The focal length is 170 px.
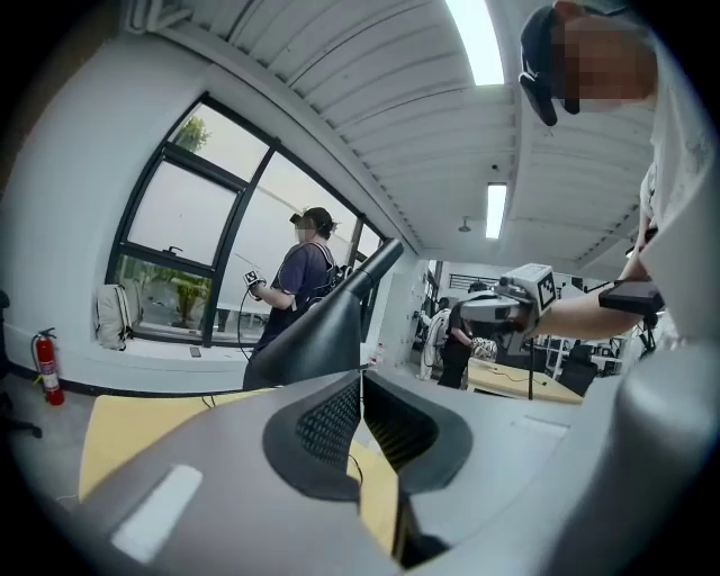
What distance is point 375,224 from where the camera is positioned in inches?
117.11

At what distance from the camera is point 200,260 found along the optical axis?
3.601ft

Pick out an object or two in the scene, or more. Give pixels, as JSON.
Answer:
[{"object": "window", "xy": [181, 260]}]

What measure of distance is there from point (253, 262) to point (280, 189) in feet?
2.75

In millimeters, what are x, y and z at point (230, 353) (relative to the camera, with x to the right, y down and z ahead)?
(-1147, 586, 1252)

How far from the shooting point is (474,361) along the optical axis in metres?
1.54

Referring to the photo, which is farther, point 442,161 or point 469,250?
point 469,250

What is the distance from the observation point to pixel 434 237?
3.42m

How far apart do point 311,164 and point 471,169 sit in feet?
6.22

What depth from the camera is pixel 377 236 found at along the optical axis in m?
3.22

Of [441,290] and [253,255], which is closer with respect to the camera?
[253,255]

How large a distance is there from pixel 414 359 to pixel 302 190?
3.87 m

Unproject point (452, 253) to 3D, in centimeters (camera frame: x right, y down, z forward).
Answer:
(220.6, -81.5, 363.9)

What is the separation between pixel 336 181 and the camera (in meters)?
2.02

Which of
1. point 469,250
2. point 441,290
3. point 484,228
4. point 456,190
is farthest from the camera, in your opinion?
point 441,290

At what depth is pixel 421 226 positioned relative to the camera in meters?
3.15

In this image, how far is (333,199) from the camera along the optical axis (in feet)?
7.27

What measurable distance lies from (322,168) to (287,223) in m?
0.82
